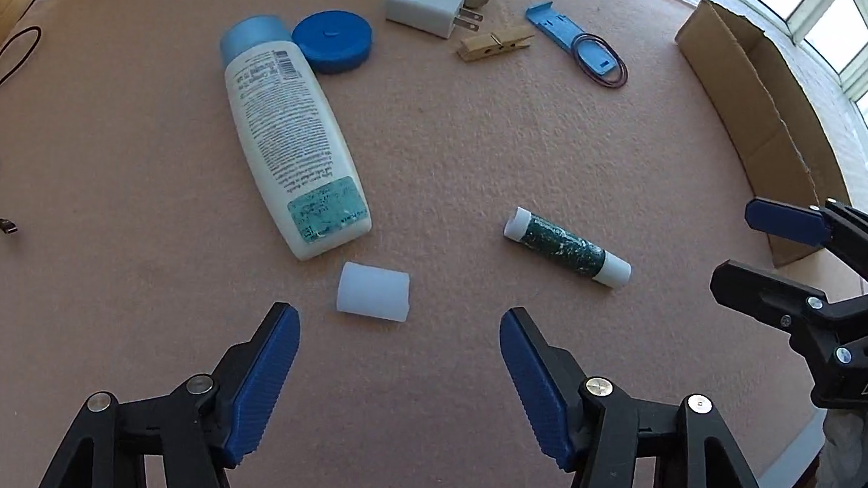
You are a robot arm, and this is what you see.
The arm sets a ruler down so it separates the wooden clothespin from the white bottle at (292, 125). Which side of the ruler is the white bottle at (292, 125) on in the image, left or right?
left
Shooting from very close at one fixed distance, which of the white bottle at (292, 125) or the small white cap at (374, 292) would need more photos stitched together to cover all of it?
the white bottle
Of the white bottle at (292, 125) or the white charger, which would a right-moving sweep hit last?
the white charger
